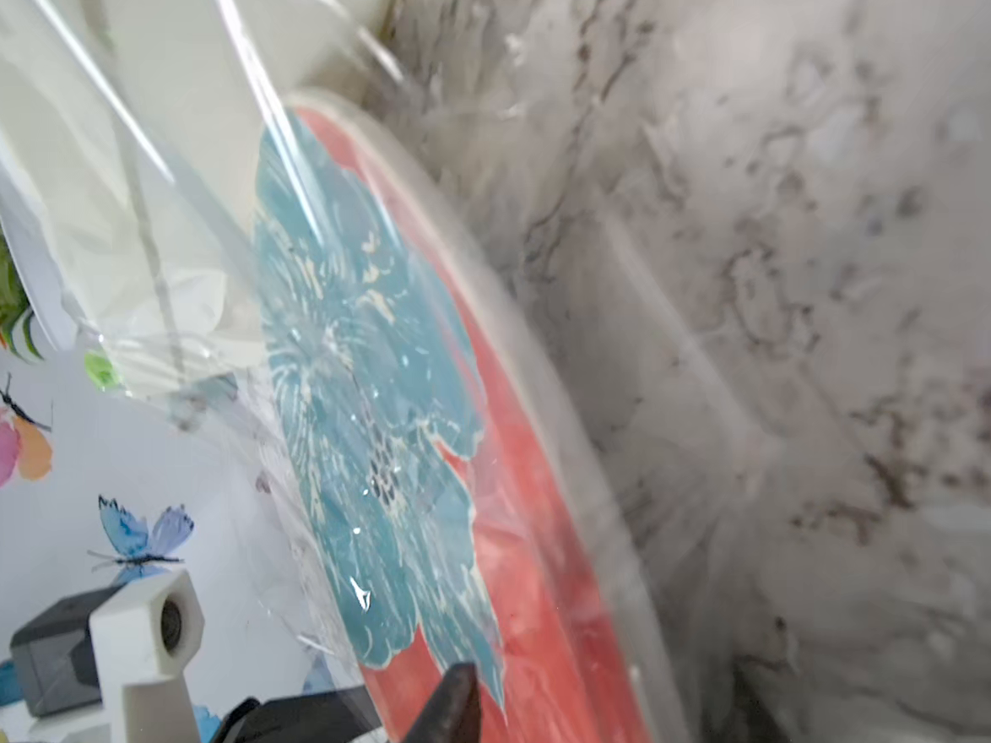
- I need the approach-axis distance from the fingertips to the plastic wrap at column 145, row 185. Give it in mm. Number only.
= 103
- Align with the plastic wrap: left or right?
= left
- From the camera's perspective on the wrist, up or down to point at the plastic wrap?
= up
